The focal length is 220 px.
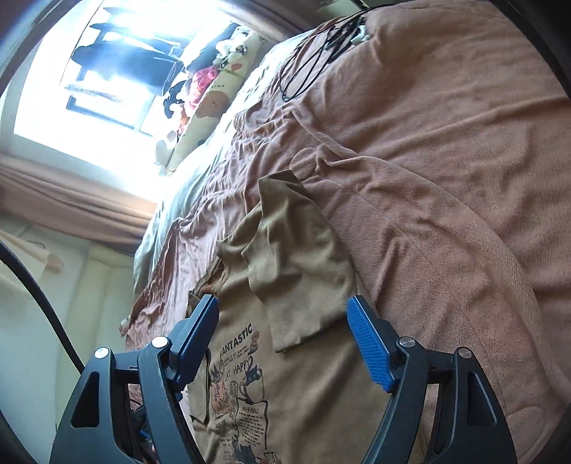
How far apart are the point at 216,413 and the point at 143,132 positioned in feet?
8.18

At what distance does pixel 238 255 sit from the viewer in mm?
398

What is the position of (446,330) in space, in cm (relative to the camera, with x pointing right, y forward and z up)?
(12.0, 12.1, -6.7)

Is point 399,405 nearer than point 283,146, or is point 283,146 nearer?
point 399,405

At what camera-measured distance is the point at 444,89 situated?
155 mm

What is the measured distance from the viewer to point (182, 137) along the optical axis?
1232 millimetres

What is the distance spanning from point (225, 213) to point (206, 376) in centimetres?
37.4

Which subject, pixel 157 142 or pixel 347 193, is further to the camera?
pixel 157 142

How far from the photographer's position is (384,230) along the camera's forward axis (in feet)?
0.67

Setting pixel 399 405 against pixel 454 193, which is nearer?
pixel 399 405

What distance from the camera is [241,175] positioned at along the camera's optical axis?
0.47 metres

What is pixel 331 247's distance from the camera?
23.9 centimetres

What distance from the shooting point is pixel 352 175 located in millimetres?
250

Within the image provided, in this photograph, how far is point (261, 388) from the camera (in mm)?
259

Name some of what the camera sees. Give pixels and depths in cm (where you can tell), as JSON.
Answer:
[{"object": "t-shirt", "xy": [303, 392], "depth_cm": 20.2}, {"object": "bright window", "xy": [89, 71]}]

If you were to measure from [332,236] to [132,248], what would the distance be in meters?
1.83

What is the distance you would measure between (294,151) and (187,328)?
0.32 meters

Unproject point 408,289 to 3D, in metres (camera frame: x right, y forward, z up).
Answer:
(0.104, 0.162, -0.041)
